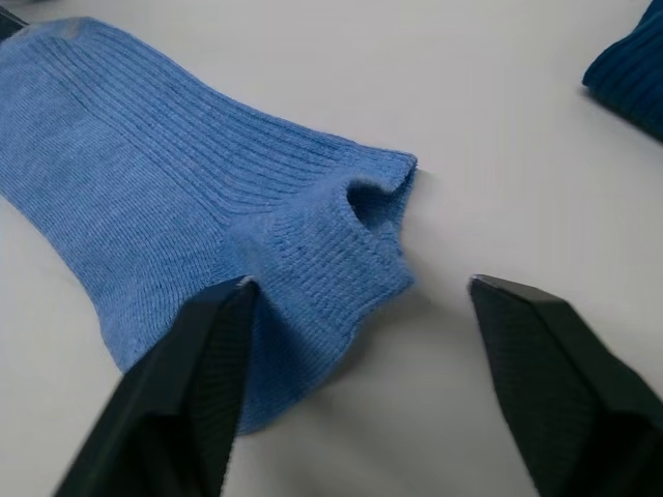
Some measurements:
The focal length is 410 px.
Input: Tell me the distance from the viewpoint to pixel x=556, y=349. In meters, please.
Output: About 0.066 meters.
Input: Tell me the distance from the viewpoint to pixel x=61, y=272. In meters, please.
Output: About 0.120 meters.
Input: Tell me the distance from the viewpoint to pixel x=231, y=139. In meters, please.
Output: About 0.132 meters.
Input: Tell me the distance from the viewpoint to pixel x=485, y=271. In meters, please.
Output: About 0.103 meters.
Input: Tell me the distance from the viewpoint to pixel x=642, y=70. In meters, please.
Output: About 0.118 meters.
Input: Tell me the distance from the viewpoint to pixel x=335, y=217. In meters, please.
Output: About 0.093 meters.
